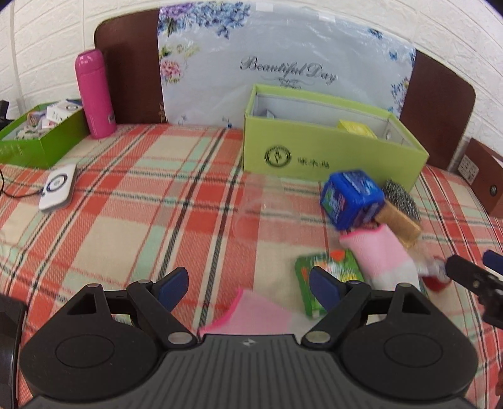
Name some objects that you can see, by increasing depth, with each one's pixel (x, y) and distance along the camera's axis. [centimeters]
1. pink and white cloth: [383, 261], 19.8 cm
2. pink and white cloth: [250, 313], 20.1 cm
3. blue box: [350, 199], 24.2 cm
4. brown sponge: [407, 230], 24.4 cm
5. white remote control: [57, 193], 26.1 cm
6. green box: [289, 132], 28.3 cm
7. clear plastic cup: [264, 199], 30.3 cm
8. pink bottle: [90, 67], 30.5 cm

